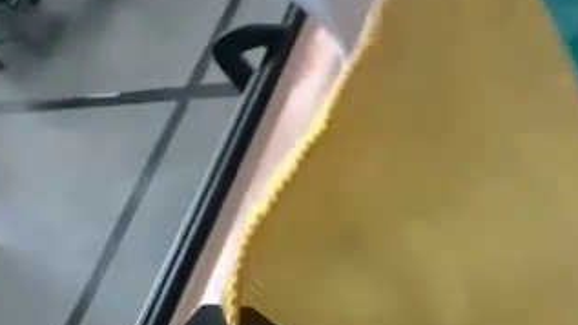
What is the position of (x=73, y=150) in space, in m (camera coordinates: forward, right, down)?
(2.755, -1.041, -0.063)

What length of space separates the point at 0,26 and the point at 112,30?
3.056ft

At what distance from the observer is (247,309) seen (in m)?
0.101

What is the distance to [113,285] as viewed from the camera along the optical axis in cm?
207.2

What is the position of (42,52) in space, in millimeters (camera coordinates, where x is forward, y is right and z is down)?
(3600, -1546, -700)

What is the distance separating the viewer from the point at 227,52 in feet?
2.328

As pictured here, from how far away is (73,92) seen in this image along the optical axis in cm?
308.2

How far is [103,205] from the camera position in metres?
2.396

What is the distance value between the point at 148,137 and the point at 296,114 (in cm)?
198.0

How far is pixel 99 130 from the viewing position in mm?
2737

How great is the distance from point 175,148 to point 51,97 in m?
1.253

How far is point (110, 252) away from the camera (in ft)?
7.202

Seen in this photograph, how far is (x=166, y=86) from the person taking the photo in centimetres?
264.7

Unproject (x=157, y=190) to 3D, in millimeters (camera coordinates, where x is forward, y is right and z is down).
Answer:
(2267, -516, 109)

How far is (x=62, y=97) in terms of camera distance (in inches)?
123.49
